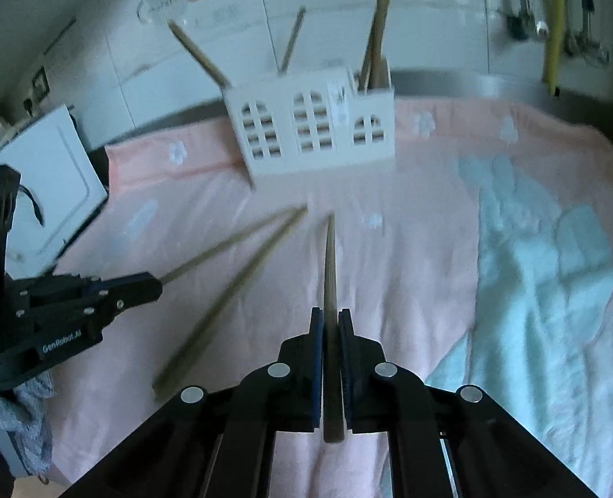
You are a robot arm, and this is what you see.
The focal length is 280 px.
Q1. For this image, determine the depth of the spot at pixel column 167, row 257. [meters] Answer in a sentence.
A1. In camera coordinates, the spot at pixel column 167, row 257 has a depth of 0.297 meters.

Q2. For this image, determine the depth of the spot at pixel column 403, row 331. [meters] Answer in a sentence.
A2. In camera coordinates, the spot at pixel column 403, row 331 has a depth of 0.176 meters.

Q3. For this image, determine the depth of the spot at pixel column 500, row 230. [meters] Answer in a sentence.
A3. In camera coordinates, the spot at pixel column 500, row 230 has a depth of 0.222 meters.

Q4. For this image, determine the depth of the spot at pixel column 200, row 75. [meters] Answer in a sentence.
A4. In camera coordinates, the spot at pixel column 200, row 75 has a depth of 0.386 meters.

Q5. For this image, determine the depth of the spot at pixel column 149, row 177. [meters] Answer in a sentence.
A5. In camera coordinates, the spot at pixel column 149, row 177 has a depth of 0.480 meters.

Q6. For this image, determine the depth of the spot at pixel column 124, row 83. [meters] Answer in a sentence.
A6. In camera coordinates, the spot at pixel column 124, row 83 has a depth of 0.394 meters.

